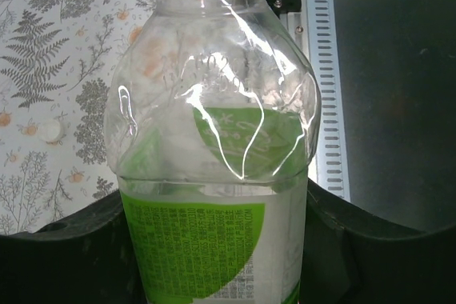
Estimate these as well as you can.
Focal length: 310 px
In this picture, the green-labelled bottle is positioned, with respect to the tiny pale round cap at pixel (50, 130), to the right.
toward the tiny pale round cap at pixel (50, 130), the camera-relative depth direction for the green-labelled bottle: farther
